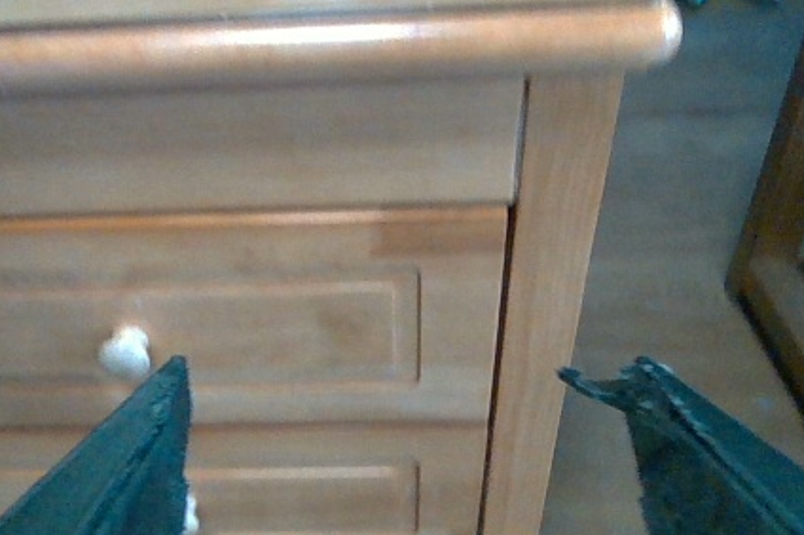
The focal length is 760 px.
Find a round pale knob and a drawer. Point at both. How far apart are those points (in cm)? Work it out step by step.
Round pale knob: at (127, 350), depth ≈ 37.0 cm
Drawer: at (304, 315), depth ≈ 37.0 cm
Gap across the image ≈ 8.8 cm
Depth gap = 37.0 - 37.0 = 0.0 cm
Total distance = √(gap across the image² + depth gap²) = √(8.8² + 0.0²) = 8.8 cm
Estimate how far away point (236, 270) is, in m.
0.355
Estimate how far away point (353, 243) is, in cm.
34.3
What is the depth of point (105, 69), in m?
0.284
